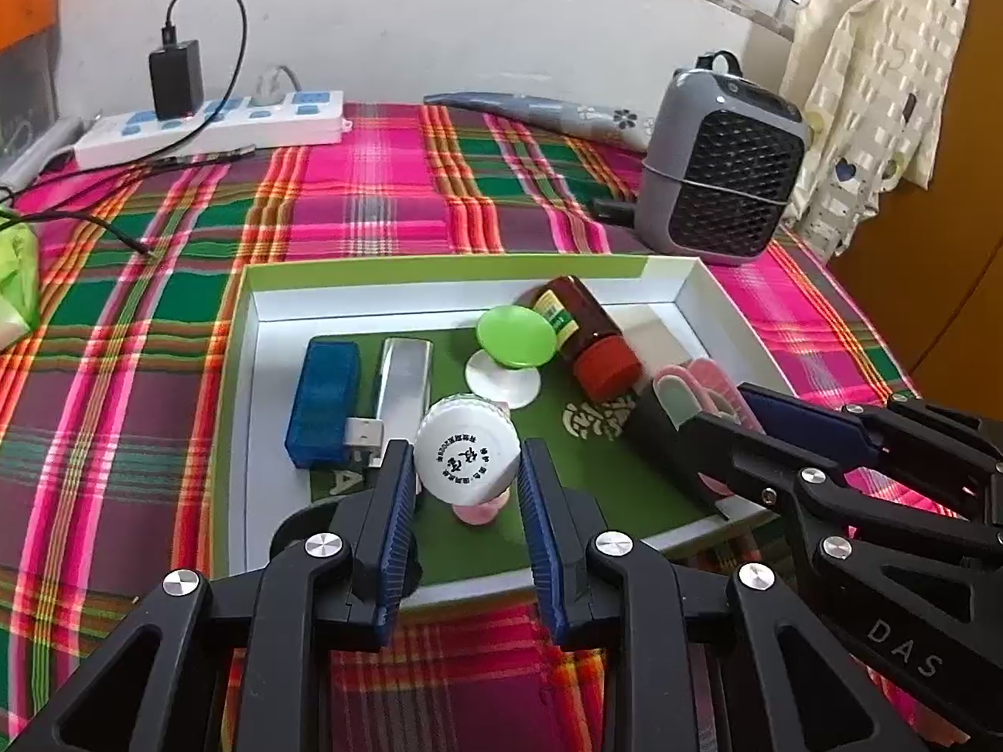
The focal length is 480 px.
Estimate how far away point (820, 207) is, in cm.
74.1
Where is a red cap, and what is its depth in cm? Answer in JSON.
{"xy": [606, 368], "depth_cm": 19.2}
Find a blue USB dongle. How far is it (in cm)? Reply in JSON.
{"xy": [324, 401], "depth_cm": 17.2}
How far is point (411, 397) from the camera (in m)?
0.19
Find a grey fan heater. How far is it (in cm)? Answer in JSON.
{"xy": [722, 169], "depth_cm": 25.5}
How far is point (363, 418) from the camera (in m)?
0.19
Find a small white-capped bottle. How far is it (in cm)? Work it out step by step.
Position in the image: (465, 449)
Endpoints: (448, 397), (484, 504)
Apparent span = sqrt((484 - 448)^2 + (504 - 397)^2) = 113 px
True span ≈ 2.8 cm
Depth = focal length * true span / apparent span = 480 * 2.8 / 113 = 11.9 cm
